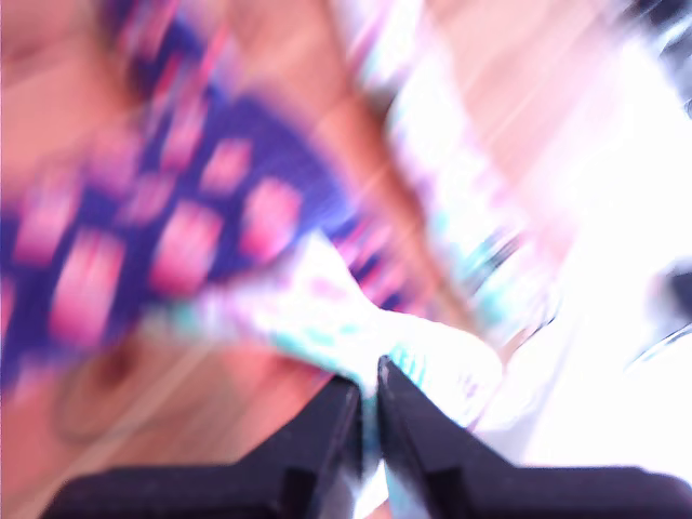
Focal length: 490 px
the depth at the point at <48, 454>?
18.9 cm
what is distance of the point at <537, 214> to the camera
38.3 cm
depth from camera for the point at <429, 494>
7.2 cm
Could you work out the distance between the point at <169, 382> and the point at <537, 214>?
29.4 cm
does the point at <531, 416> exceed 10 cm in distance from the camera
Yes
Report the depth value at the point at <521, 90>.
40.0 cm
